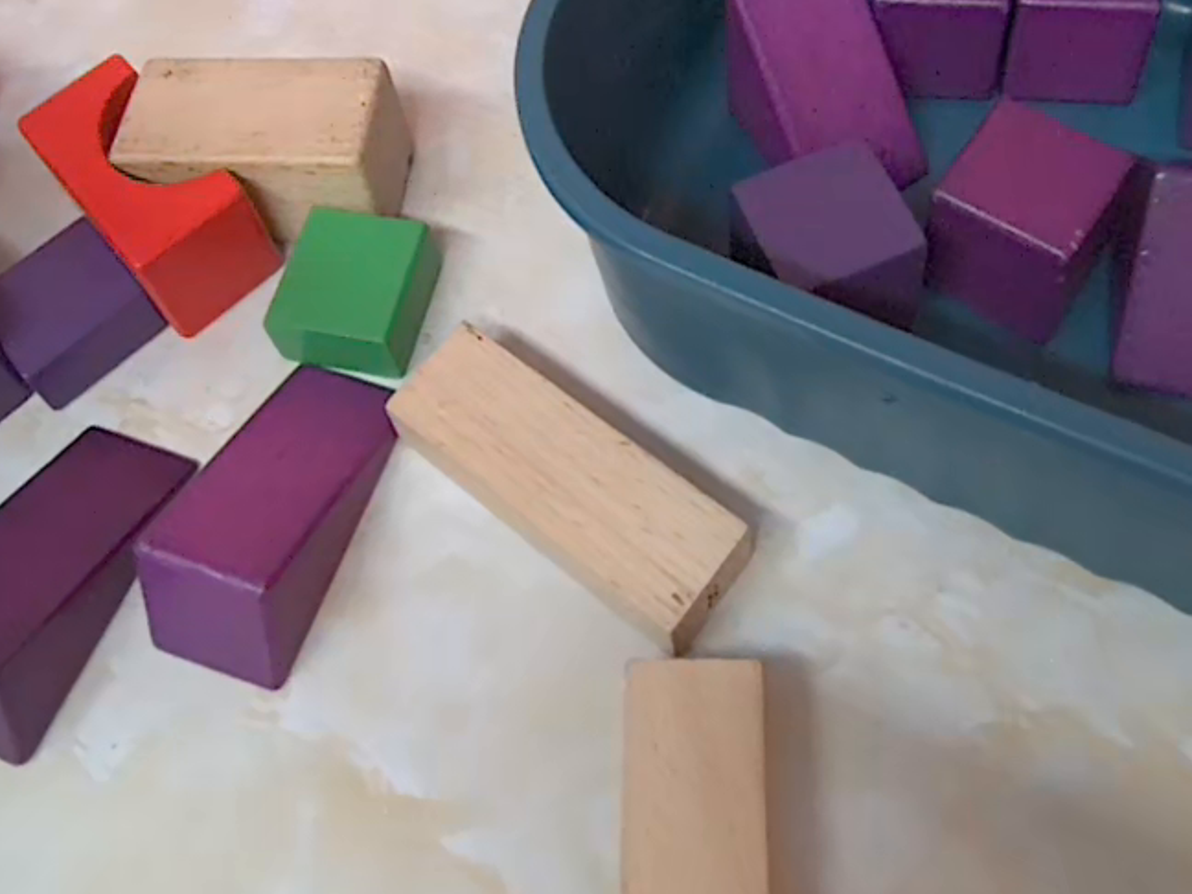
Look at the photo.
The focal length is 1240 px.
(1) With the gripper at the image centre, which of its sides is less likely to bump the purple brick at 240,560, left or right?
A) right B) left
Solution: A
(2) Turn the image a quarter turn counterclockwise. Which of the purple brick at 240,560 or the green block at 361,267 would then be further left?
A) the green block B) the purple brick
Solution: A
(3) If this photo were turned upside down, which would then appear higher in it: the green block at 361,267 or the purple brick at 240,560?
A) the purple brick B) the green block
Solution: A
